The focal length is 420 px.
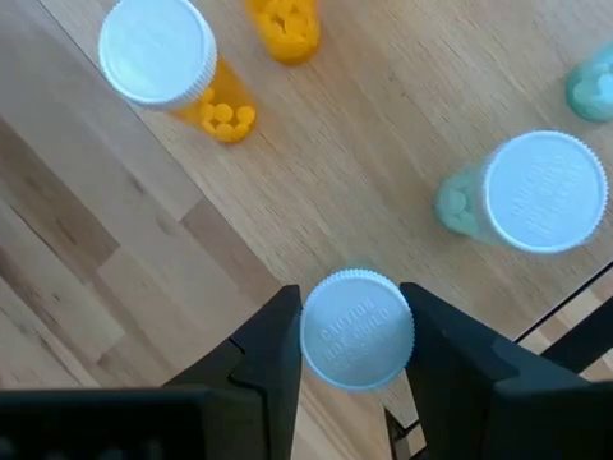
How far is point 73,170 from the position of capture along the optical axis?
0.311m

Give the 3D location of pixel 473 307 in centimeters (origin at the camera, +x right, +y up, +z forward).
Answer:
(6.1, -2.8, 14.9)

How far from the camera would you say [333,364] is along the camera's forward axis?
0.090 m

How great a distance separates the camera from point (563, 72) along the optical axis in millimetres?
142

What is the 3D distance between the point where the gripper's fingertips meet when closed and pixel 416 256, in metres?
0.050

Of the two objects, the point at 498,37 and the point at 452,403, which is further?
the point at 498,37

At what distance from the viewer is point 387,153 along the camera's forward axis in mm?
149

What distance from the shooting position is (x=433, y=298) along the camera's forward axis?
95 millimetres

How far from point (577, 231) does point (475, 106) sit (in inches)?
2.93

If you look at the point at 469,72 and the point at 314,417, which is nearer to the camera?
the point at 469,72

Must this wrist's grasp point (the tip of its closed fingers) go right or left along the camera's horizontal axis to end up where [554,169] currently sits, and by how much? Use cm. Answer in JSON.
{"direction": "right", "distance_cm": 3.9}

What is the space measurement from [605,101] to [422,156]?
6.0 centimetres

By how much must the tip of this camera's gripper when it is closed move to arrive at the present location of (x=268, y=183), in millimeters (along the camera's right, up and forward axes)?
(-26, 36, 44)

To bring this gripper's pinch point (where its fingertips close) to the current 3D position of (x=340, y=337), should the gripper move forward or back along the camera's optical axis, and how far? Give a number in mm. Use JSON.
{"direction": "back", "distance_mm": 19}

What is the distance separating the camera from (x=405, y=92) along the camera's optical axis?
0.147 m

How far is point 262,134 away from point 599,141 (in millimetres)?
120

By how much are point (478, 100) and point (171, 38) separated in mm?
105

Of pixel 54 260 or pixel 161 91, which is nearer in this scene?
pixel 161 91

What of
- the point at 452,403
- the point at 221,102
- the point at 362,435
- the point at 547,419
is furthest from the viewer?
the point at 362,435

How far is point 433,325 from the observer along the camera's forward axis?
0.261ft

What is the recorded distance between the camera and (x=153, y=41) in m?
0.093

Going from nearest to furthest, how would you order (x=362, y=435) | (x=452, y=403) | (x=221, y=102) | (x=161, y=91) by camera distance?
1. (x=452, y=403)
2. (x=161, y=91)
3. (x=221, y=102)
4. (x=362, y=435)

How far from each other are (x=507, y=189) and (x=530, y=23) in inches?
3.66

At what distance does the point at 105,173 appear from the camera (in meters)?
0.309

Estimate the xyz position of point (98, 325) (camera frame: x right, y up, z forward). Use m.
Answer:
(-0.157, -0.072, 0.314)

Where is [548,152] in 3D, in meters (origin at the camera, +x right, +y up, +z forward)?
(0.051, 0.016, 0.085)

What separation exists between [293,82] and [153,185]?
0.190 m
